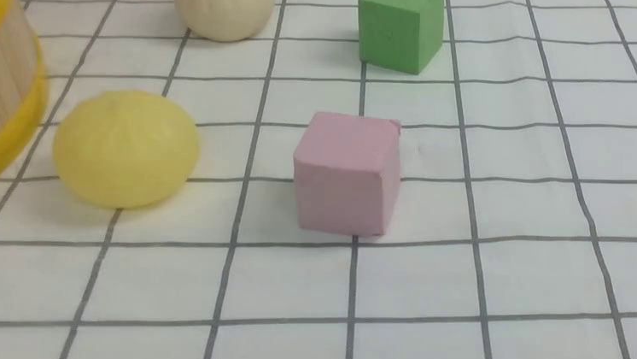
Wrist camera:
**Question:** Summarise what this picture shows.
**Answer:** A pink cube, a rounded yellow object, part of a green block and part of a pale rounded object sit on a white grid-patterned cloth, with a yellow-rimmed item at the left edge.

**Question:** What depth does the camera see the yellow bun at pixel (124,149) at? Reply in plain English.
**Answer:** The camera sees the yellow bun at pixel (124,149) at a depth of 12 inches.

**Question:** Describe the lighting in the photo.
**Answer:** Bright and fairly even, with soft shadows

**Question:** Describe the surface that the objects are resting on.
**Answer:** White cloth with a dark grid pattern

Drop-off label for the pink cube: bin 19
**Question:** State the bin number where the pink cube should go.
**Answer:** The pink cube should go in bin 19.

